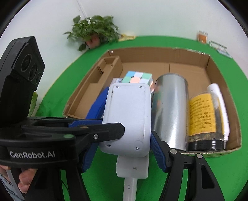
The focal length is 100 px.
Is the brushed metal cylinder @ 170,111 out past 20 cm from the camera?
No.
Find the depth of the spot at pixel 121,45. Answer in a sentence.
I'd estimate 62 cm.
How far is the spot at pixel 174,57 from me, looking through this camera? Tell me briefly.
Approximately 30 cm.
Depth check: which is nearer the camera, the spot at pixel 147,129 or the spot at pixel 193,67? Answer in a sentence.
The nearer one is the spot at pixel 147,129.
Find the depth of the spot at pixel 53,79. Answer in a sentence.
It's roughly 62 cm from the lens.
Is the spot at pixel 59,155 out past 2 cm from the camera?
Yes.
what is distance of the spot at pixel 160,184 to the camera
Tell me briefly.
Roughly 14 cm from the viewpoint.
